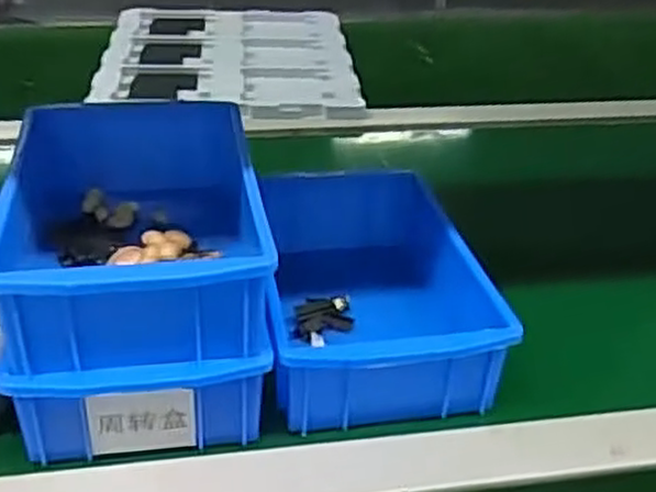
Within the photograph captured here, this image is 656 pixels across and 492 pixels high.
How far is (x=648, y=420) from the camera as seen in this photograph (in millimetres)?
459

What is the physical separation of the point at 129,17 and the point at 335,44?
0.270 meters

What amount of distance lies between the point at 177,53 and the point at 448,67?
32.9 cm

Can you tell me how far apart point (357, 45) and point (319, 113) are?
249mm

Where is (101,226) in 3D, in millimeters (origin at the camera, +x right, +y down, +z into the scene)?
(-138, -12, 484)

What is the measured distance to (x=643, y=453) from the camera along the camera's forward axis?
445 millimetres

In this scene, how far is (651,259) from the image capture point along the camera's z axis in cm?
65.9

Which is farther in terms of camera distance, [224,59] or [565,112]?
[224,59]

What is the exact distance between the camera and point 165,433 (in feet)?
1.376

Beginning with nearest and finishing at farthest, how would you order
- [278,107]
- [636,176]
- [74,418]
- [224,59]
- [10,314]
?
[10,314] → [74,418] → [636,176] → [278,107] → [224,59]

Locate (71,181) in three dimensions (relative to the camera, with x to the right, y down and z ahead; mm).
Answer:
(-165, -41, 511)

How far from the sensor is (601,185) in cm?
69.0

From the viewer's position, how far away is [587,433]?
44.8 centimetres

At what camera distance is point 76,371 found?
382 mm

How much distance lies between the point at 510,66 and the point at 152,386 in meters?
0.681

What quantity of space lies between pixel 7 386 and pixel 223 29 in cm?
73.5

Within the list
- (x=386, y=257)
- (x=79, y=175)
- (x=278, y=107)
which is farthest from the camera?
(x=278, y=107)

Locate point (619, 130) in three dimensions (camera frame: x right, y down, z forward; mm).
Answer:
(244, -97, 673)

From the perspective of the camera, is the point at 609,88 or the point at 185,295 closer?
the point at 185,295

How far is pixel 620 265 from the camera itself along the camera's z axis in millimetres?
681

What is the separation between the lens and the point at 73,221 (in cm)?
48.4

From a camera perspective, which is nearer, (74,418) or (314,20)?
(74,418)

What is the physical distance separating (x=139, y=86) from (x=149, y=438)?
524 millimetres
